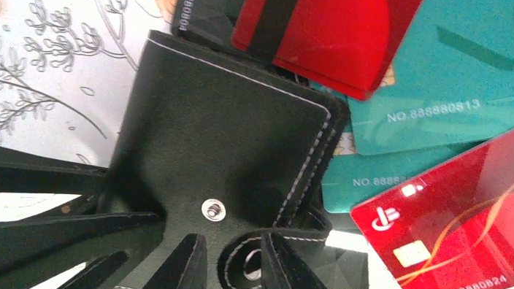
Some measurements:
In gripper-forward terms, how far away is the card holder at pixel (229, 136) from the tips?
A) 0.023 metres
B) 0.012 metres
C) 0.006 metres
A
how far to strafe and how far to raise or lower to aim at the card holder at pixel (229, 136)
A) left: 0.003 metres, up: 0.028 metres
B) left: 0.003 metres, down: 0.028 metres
A
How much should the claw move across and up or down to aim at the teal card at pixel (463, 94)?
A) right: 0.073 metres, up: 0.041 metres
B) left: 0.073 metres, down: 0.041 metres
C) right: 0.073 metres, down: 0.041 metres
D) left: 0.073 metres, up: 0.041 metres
A
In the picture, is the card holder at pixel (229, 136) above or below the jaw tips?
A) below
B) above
B
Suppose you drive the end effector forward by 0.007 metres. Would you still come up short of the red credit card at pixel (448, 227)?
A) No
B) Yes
B
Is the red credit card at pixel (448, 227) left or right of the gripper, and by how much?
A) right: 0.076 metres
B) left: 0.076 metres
A
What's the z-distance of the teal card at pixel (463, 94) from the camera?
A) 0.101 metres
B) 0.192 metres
A
